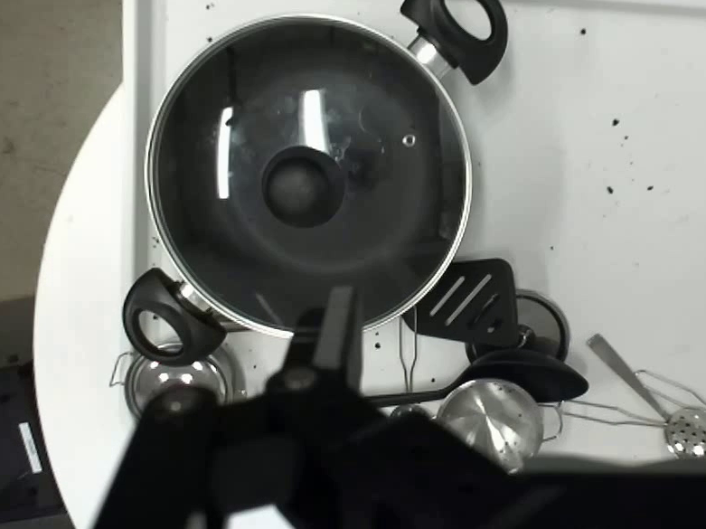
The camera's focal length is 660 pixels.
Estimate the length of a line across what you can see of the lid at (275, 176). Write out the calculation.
Actual size ≈ 24.4 cm
Edges: (147, 189), (467, 157)
Apparent size = √((467 − 147)² + (189 − 157)²) = 322 px
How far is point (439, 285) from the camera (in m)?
0.57
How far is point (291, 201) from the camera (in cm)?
44.7
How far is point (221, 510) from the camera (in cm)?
10.8
